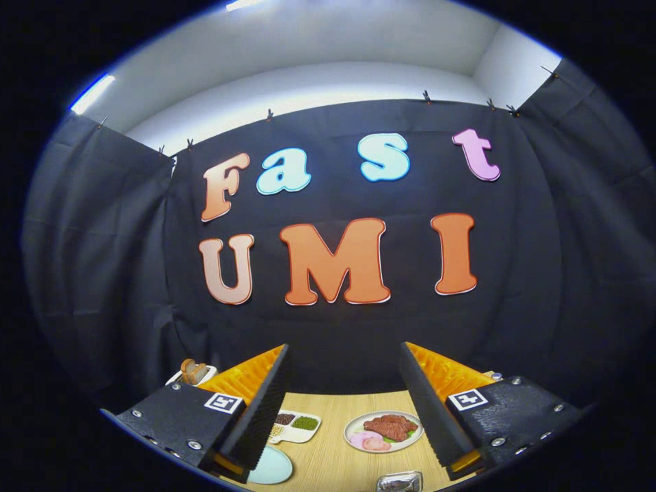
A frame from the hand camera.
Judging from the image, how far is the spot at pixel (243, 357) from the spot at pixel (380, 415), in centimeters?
Looks like 61.6 cm.
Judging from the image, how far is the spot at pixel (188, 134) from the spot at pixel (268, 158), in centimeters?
Looks like 82.5 cm.
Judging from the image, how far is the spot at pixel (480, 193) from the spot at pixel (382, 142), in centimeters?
Looks like 44.2 cm.
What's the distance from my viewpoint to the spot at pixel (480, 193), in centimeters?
Close to 67.6 cm.
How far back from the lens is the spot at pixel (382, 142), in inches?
That's 30.6 in.
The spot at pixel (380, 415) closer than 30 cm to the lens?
No
